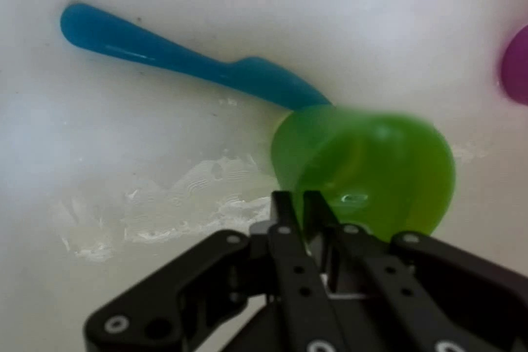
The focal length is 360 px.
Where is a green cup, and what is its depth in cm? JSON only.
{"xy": [378, 171], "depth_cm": 18.6}
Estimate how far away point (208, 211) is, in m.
0.242
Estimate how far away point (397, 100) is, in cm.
24.0
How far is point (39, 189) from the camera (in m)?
0.218
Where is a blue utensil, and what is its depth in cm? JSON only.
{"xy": [207, 67], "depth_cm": 21.2}
